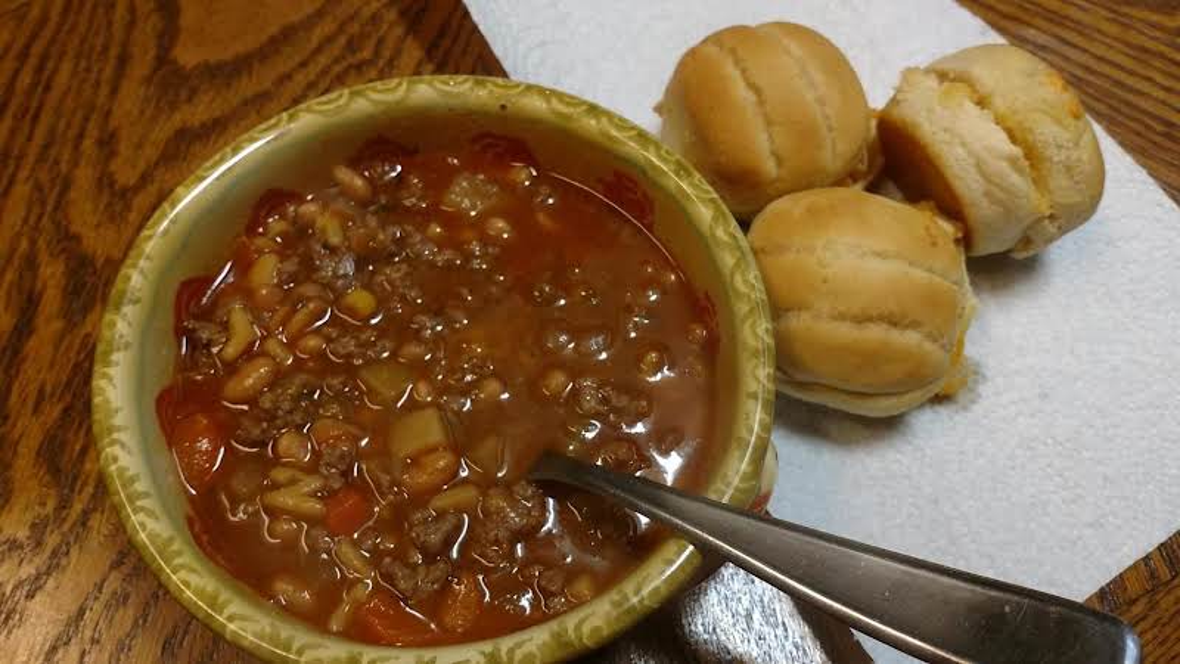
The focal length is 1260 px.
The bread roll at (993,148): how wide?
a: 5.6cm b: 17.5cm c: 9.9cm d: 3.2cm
a
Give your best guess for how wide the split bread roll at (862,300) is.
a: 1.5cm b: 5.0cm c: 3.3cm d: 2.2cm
b
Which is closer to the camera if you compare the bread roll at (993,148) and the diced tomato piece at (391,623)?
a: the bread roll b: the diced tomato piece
b
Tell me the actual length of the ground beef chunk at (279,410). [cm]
2.1cm
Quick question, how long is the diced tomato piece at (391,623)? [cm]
1.6cm
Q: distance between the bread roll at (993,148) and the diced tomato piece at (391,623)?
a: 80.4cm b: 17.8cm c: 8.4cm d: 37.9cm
b
